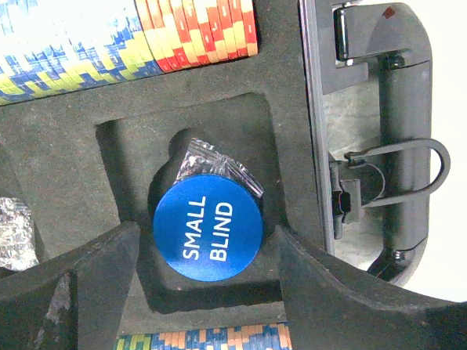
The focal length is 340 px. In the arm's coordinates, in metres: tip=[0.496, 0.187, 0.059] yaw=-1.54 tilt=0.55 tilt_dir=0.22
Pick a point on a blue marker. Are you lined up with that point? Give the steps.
Blue marker: at (207, 227)
Spot straight below the gripper: (203, 228)
Offset right in the picture ≈ 0.003 m
Offset up in the picture ≈ 0.003 m
Picture right, in the arm's axes = (cos(yaw), sin(yaw)) = (cos(-1.54), sin(-1.54)) = (0.031, -1.000)
Picture up, in the arm's axes = (-sin(yaw), cos(yaw)) = (1.000, 0.031)
Move = offset right × picture right + offset up × picture up = 0.003 × (0.031, -1.000) + 0.003 × (1.000, 0.031) = (0.003, -0.003) m
New position = tip + move = (0.496, 0.187) + (0.003, -0.003) = (0.499, 0.184) m
Length of the move = √(0.003² + (-0.003)²) = 0.004 m
Lined up (within 0.02 m)? 0.004 < 0.02, so yes
